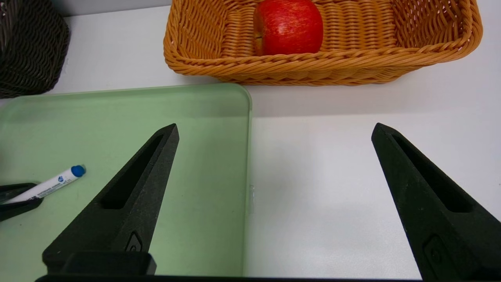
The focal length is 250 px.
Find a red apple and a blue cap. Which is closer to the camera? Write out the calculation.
Red apple: pixel (288, 26), depth ≈ 25.3 cm
Blue cap: pixel (78, 170), depth ≈ 31.7 cm
Comparison: 25.3 < 31.7
Answer: red apple
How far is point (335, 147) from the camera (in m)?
0.289
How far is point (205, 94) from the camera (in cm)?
34.1
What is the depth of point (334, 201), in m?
0.269
